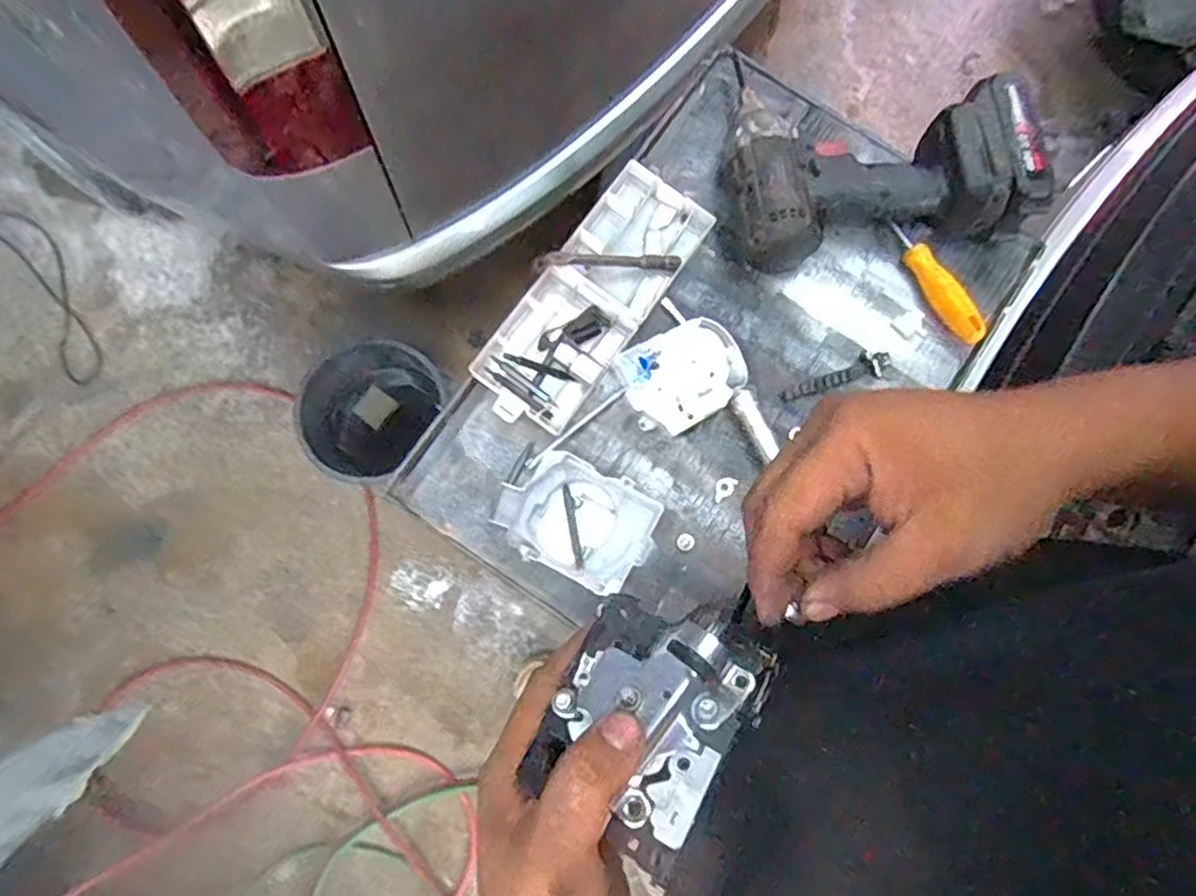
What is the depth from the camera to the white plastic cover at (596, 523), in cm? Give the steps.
Opposite edges: (501, 483), (646, 558)
Real span across the view: about 12.1 cm
Apparent span = sqrt((646 - 501)^2 + (558 - 483)^2) = 163 px
Focal length: about 690 px
Distance = focal length * real span / apparent span = 690 * 12.1 / 163 = 51.2 cm
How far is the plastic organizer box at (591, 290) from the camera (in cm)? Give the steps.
Opposite edges: (673, 187), (502, 418)
Real span across the view: about 22.7 cm
Apparent span = sqrt((673 - 502)^2 + (418 - 187)^2) = 287 px
Distance = focal length * real span / apparent span = 690 * 22.7 / 287 = 54.6 cm
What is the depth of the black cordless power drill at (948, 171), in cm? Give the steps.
Opposite edges: (724, 165), (1053, 188)
Real span across the view: about 25.8 cm
Apparent span = sqrt((1053 - 724)^2 + (188 - 165)^2) = 330 px
Distance = focal length * real span / apparent span = 690 * 25.8 / 330 = 53.9 cm
